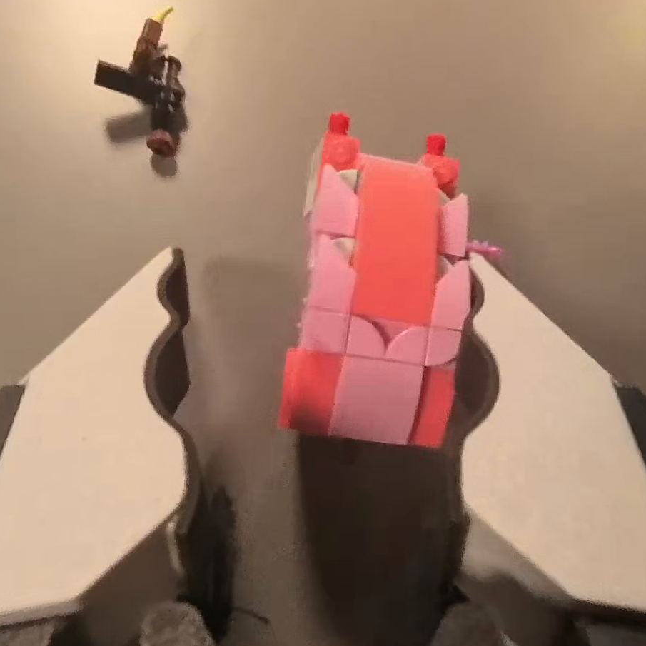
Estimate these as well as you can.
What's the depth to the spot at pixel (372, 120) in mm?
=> about 188 millimeters
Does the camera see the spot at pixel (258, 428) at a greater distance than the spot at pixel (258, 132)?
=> no
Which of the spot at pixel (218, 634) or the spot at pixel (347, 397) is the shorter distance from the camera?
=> the spot at pixel (347, 397)
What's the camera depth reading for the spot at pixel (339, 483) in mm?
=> about 148 millimeters
